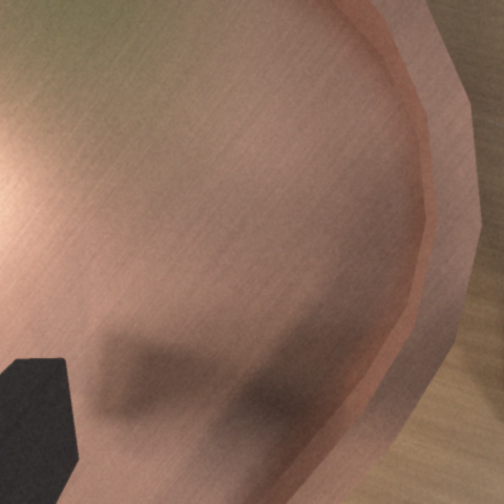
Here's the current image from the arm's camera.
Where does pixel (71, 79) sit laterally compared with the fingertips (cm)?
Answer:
left 4.1 cm
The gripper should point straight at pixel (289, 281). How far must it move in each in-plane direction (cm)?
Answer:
left 0.2 cm; up 1.8 cm
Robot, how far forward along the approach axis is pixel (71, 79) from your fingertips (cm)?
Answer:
roughly 2.7 cm
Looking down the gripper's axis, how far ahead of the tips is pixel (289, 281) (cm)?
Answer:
roughly 1.3 cm
